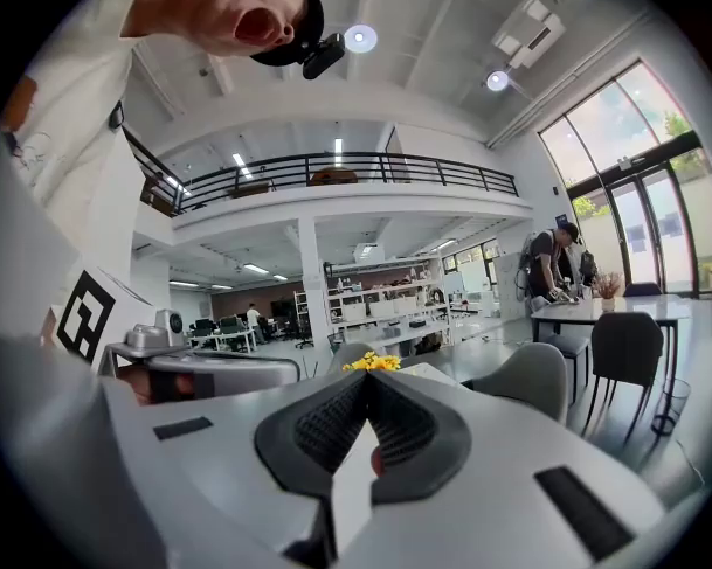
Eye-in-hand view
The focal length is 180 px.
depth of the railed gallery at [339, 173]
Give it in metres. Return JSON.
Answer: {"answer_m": 2.9}
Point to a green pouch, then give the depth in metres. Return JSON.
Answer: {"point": null, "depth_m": null}
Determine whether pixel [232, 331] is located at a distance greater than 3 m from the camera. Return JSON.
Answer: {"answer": true}
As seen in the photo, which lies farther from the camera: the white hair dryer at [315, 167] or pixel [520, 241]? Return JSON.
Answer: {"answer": null}
